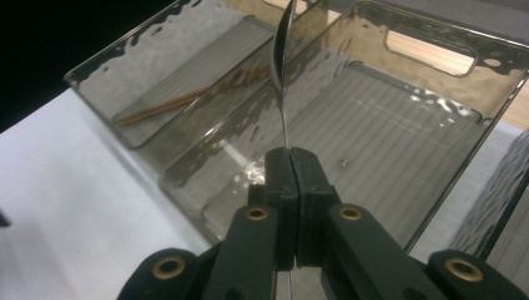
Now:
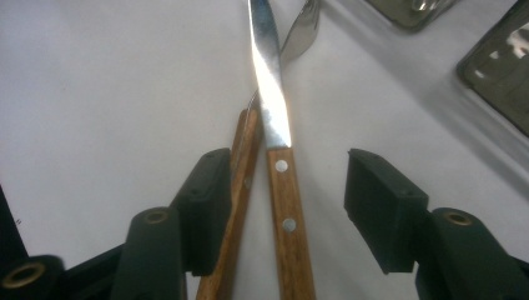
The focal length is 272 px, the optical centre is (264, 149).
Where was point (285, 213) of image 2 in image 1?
out of view
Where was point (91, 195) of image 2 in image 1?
out of view
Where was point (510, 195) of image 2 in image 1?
out of view
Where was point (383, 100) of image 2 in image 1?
out of view
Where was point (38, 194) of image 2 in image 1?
out of view
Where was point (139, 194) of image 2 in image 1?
out of view
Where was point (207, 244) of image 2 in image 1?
on the gripper
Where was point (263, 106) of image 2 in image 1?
out of view
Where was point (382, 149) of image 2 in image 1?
out of view
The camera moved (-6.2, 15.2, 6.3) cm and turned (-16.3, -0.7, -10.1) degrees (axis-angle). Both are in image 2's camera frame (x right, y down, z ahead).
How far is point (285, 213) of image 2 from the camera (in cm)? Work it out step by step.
Same point in image 1: out of view, so can't triangulate
Estimated depth ≈ 12.5 cm
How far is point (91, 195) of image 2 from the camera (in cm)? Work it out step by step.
Same point in image 1: out of view, so can't triangulate
Estimated depth ≈ 15.1 cm
